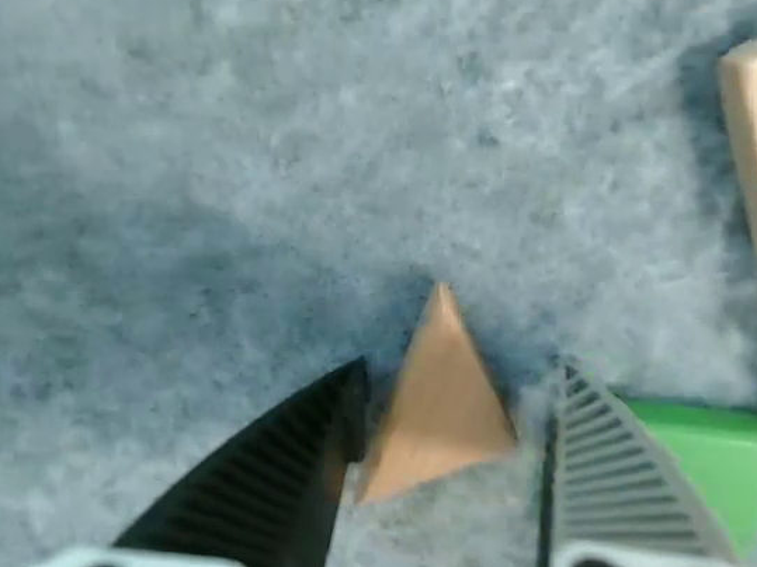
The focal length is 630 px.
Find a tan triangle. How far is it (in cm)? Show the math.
Position in the image: (445, 423)
Edge pixels: (395, 390), (515, 436)
Size in the image = sqrt((515 - 395)^2 + (436 - 390)^2) = 129 px
Actual size ≈ 2.3 cm
Depth = focal length * actual size / size in the image = 630 * 2.3 / 129 = 11.2 cm
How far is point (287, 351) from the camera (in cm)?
11.8
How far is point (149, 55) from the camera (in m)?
0.096
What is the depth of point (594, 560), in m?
0.074
